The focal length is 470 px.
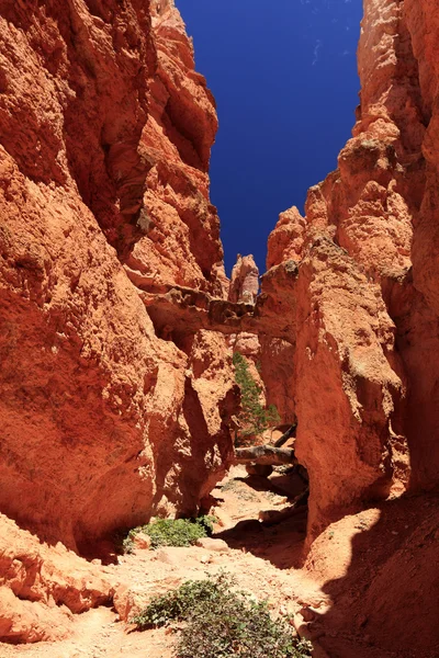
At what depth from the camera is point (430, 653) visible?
5.43 meters

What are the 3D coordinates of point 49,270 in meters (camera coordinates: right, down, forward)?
(-2.33, -0.81, 6.50)

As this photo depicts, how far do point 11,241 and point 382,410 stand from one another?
825 cm

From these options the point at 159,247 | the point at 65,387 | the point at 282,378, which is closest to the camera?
the point at 65,387

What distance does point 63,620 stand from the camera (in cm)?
607

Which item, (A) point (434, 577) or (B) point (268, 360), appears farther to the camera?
(B) point (268, 360)

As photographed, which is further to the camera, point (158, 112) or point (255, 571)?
point (158, 112)

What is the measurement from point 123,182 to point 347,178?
10697mm

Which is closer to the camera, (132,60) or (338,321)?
(132,60)

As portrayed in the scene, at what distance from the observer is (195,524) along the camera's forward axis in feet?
43.3

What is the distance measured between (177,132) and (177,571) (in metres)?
18.5

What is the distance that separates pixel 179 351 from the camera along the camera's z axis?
1562cm

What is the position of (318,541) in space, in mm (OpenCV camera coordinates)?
(2128, 4551, 10133)

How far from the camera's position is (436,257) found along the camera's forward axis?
21.6 ft

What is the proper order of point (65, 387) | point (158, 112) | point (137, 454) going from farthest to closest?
point (158, 112) > point (137, 454) > point (65, 387)

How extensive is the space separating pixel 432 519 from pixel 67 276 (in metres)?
7.15

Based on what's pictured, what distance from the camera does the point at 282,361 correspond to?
109 feet

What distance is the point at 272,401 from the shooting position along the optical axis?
111ft

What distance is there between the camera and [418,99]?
23.2 metres

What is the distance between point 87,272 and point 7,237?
6.03ft

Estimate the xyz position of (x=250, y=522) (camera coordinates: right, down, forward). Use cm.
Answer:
(100, 616, 1505)

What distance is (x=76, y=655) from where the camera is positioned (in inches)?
210

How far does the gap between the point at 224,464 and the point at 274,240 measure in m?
20.8
